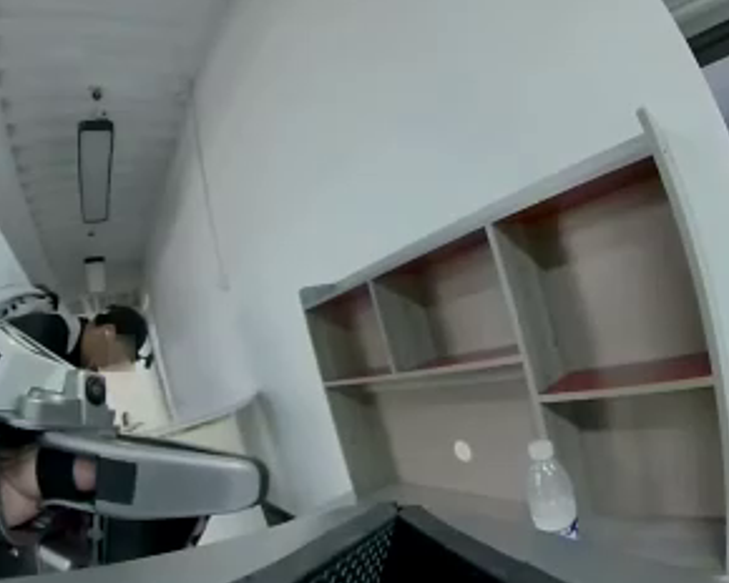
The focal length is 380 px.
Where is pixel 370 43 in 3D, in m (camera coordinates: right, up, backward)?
(0.005, 0.605, -0.847)

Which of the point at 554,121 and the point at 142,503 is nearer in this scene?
the point at 142,503

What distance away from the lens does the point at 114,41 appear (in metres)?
1.519

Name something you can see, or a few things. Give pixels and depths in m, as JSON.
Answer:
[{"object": "bottle", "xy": [546, 493], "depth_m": 0.421}]

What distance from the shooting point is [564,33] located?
501 mm

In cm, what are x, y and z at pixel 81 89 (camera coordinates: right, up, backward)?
(-152.6, 108.5, -169.9)

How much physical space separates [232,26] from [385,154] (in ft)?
4.146

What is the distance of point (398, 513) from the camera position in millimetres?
96

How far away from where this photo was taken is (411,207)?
2.652 ft

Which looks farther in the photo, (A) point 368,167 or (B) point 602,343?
(A) point 368,167

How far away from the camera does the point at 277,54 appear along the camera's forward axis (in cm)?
119.8

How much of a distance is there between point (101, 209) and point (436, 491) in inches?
103.00

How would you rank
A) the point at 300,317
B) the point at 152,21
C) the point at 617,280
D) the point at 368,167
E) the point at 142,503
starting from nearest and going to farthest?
the point at 142,503
the point at 617,280
the point at 368,167
the point at 300,317
the point at 152,21

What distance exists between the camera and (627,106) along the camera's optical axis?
0.450 m

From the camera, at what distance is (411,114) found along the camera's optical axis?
2.550ft

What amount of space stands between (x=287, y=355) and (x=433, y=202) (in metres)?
0.835

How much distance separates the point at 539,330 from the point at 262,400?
135.5 cm

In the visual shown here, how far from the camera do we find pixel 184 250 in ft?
7.678
